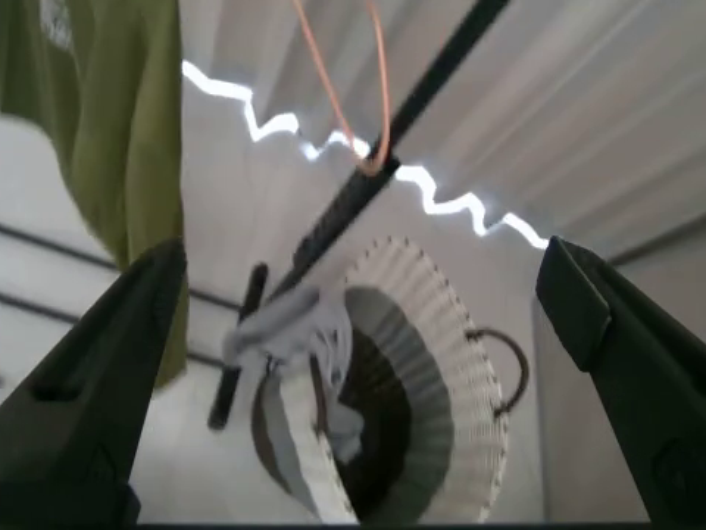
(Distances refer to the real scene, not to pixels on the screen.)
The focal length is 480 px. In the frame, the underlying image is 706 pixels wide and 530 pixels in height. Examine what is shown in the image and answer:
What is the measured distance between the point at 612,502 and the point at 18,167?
1.57 m

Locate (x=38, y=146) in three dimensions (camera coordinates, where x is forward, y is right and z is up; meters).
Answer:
(1.081, -0.741, 0.279)

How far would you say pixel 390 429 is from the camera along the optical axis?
1.07m

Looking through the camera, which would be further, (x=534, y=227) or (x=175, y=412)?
(x=534, y=227)

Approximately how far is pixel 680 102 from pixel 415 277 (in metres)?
0.76

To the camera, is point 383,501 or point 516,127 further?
point 516,127

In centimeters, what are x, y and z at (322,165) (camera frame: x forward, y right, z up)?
(140.9, -9.1, 29.3)

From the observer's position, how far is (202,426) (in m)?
1.00

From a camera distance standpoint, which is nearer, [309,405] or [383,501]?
[309,405]

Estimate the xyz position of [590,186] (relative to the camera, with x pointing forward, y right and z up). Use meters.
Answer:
(1.385, 0.669, 0.223)

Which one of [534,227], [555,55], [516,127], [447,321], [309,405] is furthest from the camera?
[534,227]

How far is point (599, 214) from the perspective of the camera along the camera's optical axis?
148.5 centimetres

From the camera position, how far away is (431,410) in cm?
95.2

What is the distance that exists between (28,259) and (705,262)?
1539 mm

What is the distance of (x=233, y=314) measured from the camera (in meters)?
1.12

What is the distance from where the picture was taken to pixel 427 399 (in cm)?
96.3

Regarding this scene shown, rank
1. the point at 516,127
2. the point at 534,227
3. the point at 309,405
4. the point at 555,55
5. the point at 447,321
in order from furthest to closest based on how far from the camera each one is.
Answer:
the point at 534,227, the point at 516,127, the point at 555,55, the point at 447,321, the point at 309,405

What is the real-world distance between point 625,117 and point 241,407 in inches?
43.85

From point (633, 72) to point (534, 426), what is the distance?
923mm

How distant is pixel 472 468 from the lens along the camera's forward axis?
78.5 centimetres

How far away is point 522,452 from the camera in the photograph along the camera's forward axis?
131.1 centimetres

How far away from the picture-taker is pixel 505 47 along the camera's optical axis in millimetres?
1085

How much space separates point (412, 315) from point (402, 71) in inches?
24.88
